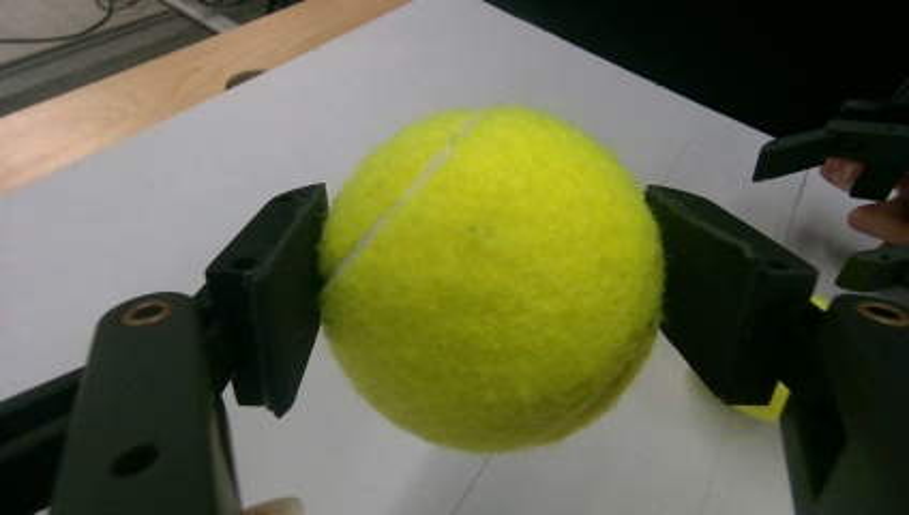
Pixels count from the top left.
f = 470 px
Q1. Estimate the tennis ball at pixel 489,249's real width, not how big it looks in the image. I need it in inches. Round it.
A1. around 3 inches

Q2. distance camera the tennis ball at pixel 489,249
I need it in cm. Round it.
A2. around 8 centimeters

